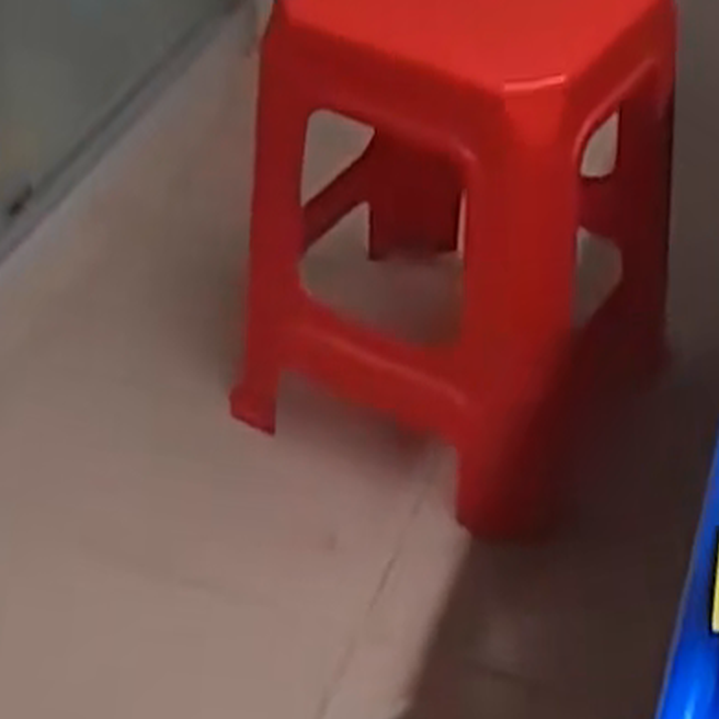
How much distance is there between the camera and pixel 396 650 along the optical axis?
3.791 feet

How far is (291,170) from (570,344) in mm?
328

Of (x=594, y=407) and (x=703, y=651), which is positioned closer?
(x=703, y=651)

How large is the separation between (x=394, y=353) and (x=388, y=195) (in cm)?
20.3

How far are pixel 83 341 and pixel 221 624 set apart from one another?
0.358 m

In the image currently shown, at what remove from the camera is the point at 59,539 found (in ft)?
4.112

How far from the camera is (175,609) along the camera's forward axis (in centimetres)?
120.3

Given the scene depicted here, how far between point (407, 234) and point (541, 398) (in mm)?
234

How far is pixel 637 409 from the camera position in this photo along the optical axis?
1.285 meters

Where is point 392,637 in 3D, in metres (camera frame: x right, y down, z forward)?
(0.030, 0.252, 1.155)

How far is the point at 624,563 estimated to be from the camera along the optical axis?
119.6 cm

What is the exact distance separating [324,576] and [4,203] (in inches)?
20.80

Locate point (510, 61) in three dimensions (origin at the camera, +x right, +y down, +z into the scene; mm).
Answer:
(140, -276, 1193)

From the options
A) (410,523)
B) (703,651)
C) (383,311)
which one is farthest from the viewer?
(383,311)

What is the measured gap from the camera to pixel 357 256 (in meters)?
1.451

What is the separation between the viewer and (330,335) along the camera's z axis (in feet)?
4.081

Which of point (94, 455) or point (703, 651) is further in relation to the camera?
point (94, 455)

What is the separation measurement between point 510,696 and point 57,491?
0.491m

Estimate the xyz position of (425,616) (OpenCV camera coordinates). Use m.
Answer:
(0.060, 0.234, 1.157)

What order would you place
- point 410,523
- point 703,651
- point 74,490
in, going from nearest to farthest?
point 703,651, point 410,523, point 74,490

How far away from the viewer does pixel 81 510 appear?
1274 mm

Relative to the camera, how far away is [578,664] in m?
1.156

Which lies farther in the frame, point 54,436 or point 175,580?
point 54,436
